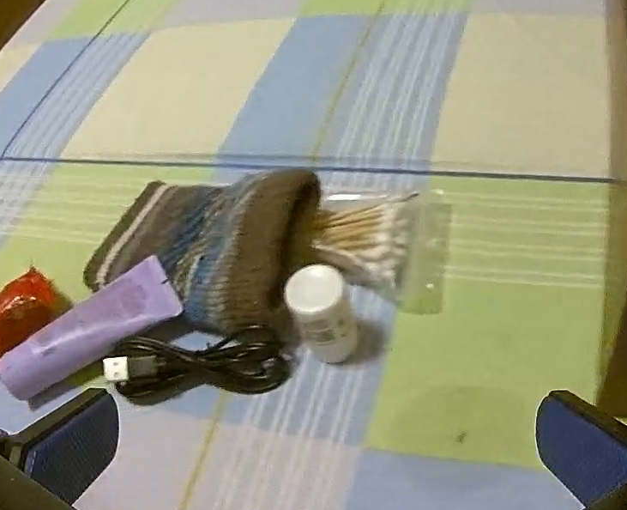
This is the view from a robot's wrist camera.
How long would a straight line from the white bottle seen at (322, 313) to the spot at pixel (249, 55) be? 29.1 centimeters.
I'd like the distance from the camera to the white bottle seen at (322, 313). 28.1 centimeters.
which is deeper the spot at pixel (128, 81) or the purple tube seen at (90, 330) The spot at pixel (128, 81).
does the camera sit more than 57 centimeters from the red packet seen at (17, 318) No.
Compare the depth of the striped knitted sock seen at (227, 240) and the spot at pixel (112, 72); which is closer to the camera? The striped knitted sock seen at (227, 240).
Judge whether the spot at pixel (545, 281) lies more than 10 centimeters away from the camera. Yes.
